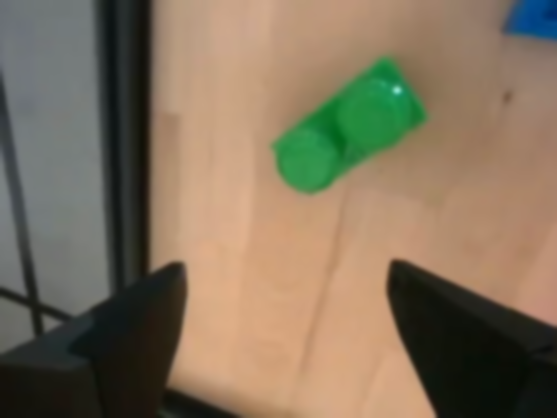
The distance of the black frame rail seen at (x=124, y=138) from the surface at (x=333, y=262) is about 13 centimetres.
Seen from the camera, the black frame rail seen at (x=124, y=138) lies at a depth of 19 centimetres.
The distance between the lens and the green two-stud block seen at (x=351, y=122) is 14 centimetres.
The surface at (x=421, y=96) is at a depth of 16 centimetres.
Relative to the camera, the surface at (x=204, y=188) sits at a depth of 21 centimetres.
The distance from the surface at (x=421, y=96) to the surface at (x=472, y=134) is 3 centimetres.
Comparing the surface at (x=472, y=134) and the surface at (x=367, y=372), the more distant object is the surface at (x=367, y=372).
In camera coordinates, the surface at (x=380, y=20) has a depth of 16 centimetres.
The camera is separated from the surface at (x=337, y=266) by 20 centimetres.
